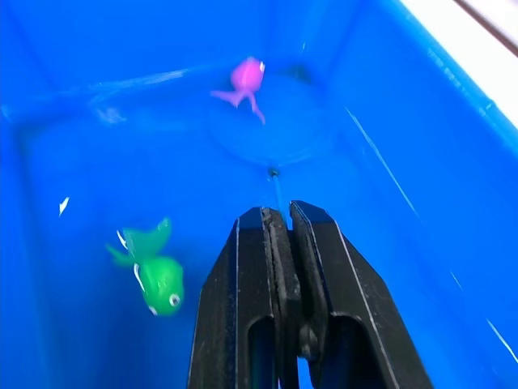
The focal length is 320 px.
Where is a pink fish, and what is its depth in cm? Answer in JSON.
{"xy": [245, 80], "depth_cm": 17.6}
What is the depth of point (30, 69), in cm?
14.6
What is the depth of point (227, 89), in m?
0.18
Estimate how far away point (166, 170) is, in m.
0.16
